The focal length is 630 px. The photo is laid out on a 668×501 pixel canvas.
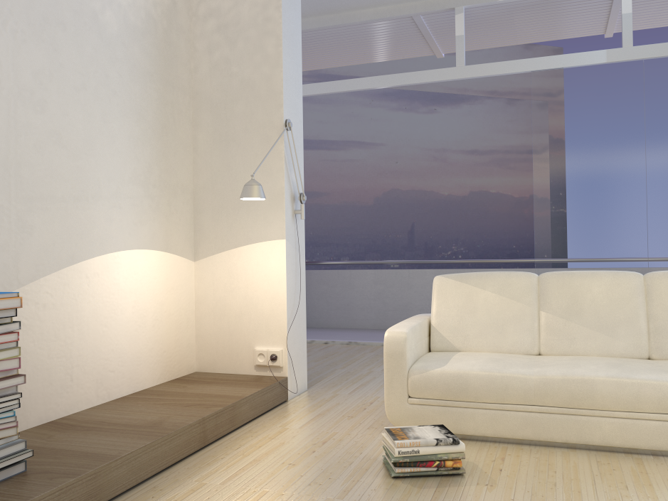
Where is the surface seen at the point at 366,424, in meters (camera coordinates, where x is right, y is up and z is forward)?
(0.18, -1.00, 3.63)

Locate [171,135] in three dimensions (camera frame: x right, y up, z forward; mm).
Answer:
(-1093, 777, 4231)

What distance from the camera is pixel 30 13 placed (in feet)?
10.1

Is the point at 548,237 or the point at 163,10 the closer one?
the point at 163,10

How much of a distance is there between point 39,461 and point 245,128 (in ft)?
8.31

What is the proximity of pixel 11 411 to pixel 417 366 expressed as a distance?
1.98 m

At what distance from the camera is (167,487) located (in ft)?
8.81

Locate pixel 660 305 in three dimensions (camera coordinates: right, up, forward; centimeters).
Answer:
(182, -31, 354)

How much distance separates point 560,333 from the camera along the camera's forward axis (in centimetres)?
366

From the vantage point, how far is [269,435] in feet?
11.3

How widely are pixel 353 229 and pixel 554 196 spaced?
5475 mm

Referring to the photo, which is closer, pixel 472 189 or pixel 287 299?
pixel 287 299

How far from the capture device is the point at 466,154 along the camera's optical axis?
12.2m

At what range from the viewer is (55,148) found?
10.6ft

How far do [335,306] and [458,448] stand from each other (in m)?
5.27

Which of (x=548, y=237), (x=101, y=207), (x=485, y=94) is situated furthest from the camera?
(x=485, y=94)

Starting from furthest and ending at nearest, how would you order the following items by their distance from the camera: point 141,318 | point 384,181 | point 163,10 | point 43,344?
1. point 384,181
2. point 163,10
3. point 141,318
4. point 43,344

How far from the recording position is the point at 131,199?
382 cm

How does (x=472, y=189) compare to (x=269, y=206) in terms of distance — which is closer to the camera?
(x=269, y=206)

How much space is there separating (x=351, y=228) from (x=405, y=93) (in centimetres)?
275

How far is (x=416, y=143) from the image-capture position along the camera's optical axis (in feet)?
38.7

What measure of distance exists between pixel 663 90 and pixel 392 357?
4166 mm

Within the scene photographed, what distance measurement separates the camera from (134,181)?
3.84 m
